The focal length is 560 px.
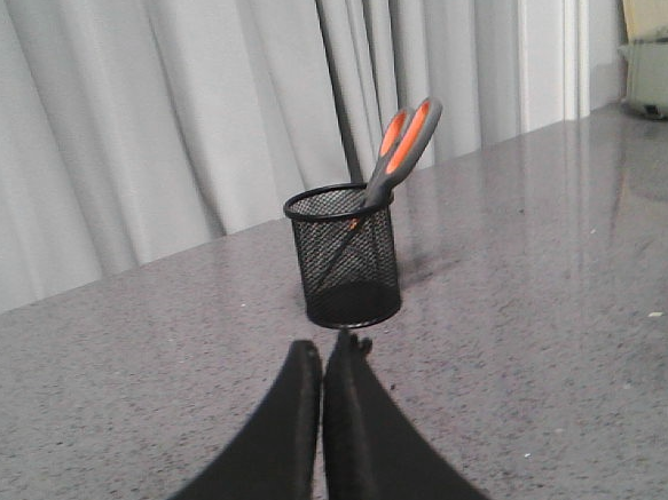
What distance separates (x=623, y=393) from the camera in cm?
34.0

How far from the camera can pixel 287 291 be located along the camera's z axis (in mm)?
532

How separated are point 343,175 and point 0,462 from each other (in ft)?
1.935

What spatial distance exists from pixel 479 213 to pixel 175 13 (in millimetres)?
415

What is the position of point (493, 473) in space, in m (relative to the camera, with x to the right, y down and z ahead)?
(0.081, 0.113, 0.297)

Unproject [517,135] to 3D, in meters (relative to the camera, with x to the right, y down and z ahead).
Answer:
(0.332, -0.208, 1.024)

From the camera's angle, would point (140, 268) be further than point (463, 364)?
Yes

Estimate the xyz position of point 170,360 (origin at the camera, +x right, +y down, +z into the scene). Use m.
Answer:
(-0.127, 0.086, 0.443)

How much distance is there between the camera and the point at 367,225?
1.381 ft

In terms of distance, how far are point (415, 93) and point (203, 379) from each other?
0.597 m

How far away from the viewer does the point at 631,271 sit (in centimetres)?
48.0

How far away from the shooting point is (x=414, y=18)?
81.5 centimetres

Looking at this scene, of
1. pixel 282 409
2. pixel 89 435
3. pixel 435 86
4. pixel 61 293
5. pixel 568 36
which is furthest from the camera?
pixel 568 36

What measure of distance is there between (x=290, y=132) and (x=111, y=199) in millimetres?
262

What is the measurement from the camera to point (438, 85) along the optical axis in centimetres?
91.1

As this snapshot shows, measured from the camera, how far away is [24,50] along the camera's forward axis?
55.3 centimetres

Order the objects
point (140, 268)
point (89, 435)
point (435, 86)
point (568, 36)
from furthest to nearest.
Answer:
point (568, 36), point (435, 86), point (140, 268), point (89, 435)

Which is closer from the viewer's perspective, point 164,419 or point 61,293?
point 164,419

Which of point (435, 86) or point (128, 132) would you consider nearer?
point (128, 132)

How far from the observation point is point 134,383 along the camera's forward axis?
0.420m

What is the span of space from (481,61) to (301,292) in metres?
0.637

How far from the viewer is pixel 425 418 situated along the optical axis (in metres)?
0.342

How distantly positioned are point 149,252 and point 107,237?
0.049m
